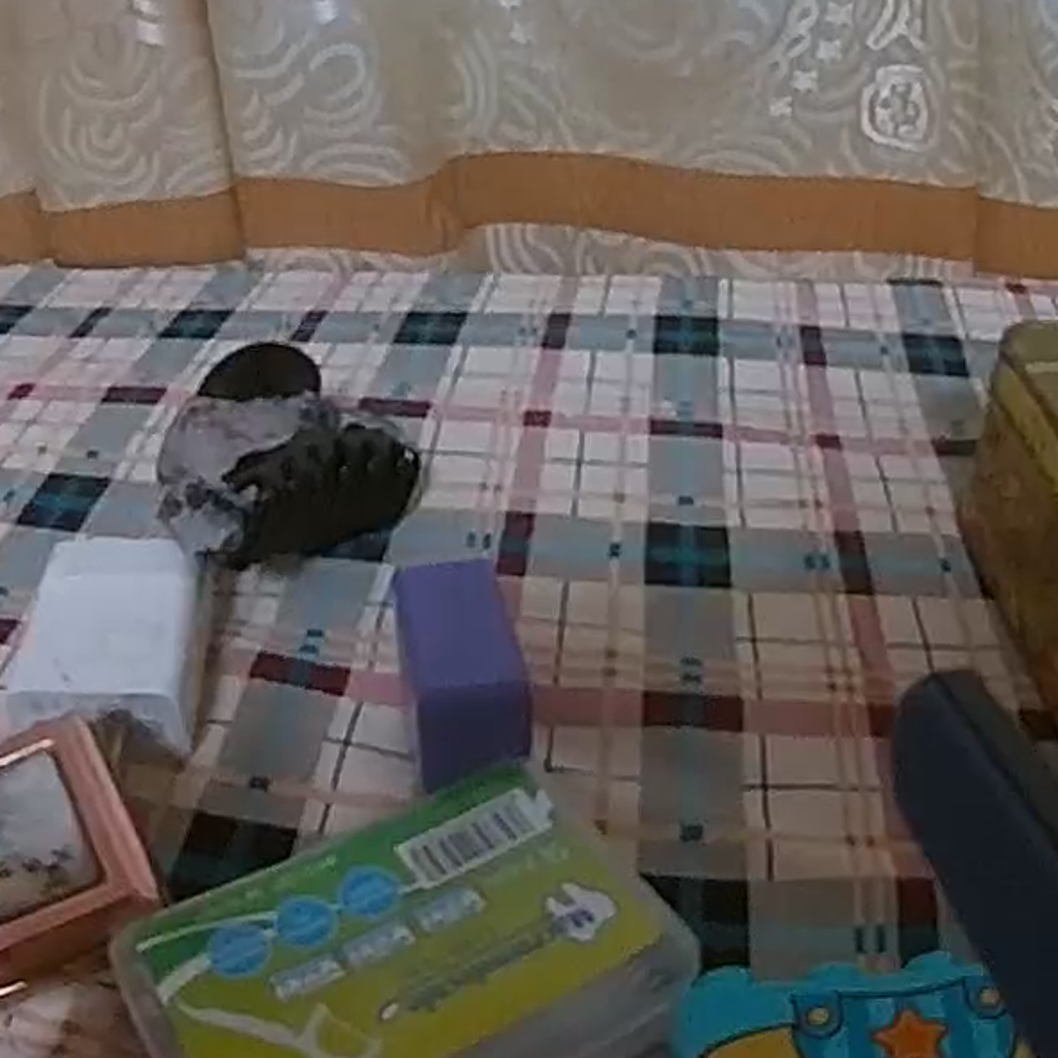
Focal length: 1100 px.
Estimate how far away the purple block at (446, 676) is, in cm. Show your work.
True size ≈ 2.1 cm
Edges: (402, 683), (526, 665)
Apparent size = √((526 - 402)² + (683 - 665)²) = 125 px
Depth = focal length × true size / apparent size = 1100 × 2.1 / 125 = 18.5 cm
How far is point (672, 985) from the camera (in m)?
0.140
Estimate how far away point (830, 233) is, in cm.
38.8
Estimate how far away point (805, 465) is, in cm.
28.7
